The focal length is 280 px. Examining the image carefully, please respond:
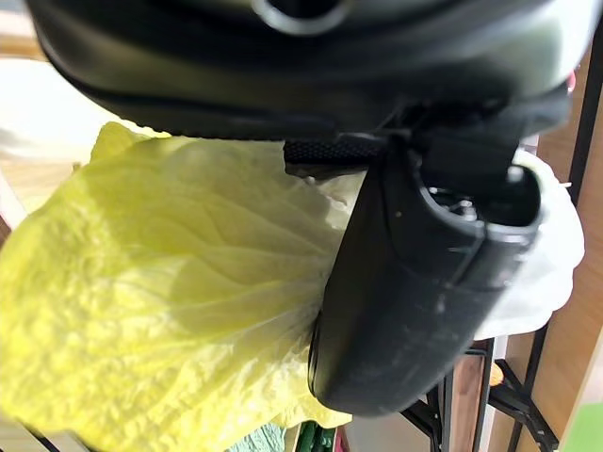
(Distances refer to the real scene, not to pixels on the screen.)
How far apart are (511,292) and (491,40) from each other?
0.089m

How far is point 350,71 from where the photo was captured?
0.042 m

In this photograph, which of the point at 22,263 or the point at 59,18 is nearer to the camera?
the point at 59,18

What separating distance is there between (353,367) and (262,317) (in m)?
0.029

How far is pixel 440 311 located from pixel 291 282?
41mm

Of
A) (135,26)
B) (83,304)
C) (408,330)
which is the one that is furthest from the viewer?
(83,304)

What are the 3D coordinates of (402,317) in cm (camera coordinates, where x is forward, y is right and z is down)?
(5.9, 1.8, 1.7)

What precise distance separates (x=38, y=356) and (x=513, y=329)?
16.0 cm

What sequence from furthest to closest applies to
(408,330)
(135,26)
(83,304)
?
(83,304) > (408,330) > (135,26)

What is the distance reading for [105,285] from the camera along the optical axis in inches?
3.50

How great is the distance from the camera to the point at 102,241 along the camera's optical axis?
0.091 meters

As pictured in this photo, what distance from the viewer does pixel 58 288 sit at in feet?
0.292

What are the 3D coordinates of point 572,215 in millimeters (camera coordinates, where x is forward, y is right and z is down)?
(101, 90, -8)

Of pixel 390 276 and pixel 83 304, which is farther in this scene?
pixel 83 304

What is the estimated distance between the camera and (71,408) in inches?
3.59

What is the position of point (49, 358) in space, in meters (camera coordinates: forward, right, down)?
(0.088, -0.083, 0.038)

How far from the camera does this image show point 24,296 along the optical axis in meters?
0.089

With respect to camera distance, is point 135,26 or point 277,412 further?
point 277,412

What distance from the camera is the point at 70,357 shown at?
0.089 meters

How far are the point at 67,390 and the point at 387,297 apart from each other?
0.346 ft

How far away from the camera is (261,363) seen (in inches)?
3.46

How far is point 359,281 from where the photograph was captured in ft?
0.210

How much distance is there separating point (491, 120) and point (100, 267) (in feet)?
0.359
